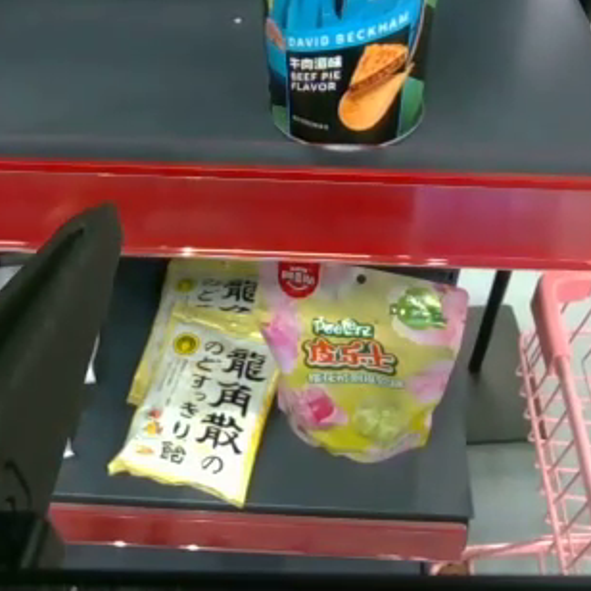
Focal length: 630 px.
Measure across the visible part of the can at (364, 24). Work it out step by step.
Real span ≈ 5.7 cm
Edges: (265, 24), (430, 24)
Apparent span = 430 − 265 = 165 px
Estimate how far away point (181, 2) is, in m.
0.34
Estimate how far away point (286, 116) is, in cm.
24.1
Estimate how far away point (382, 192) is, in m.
0.24
